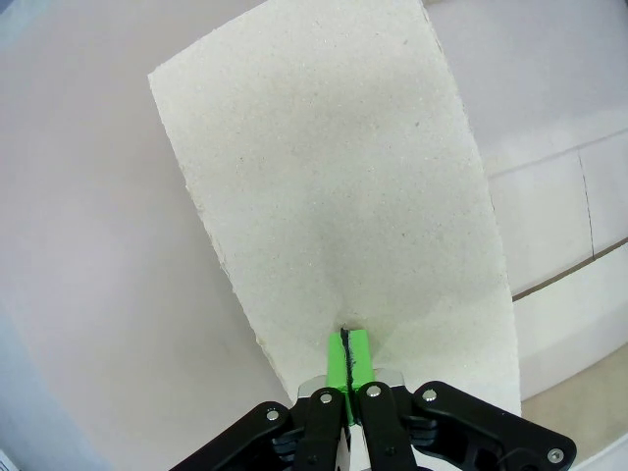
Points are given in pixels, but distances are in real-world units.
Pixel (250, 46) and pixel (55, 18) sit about 24.9 centimeters from each other.
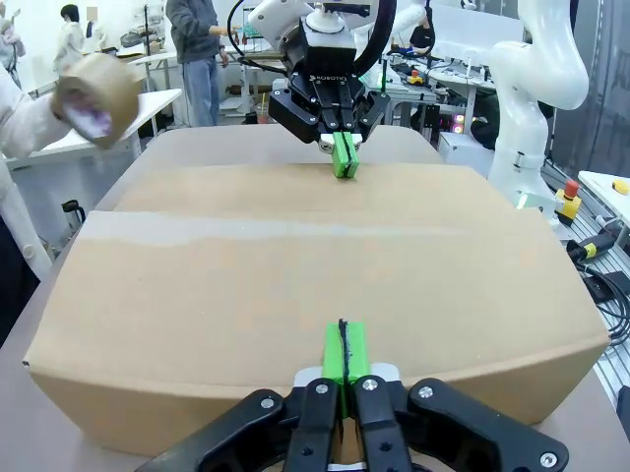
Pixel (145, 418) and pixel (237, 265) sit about 10.2 centimeters from each other.
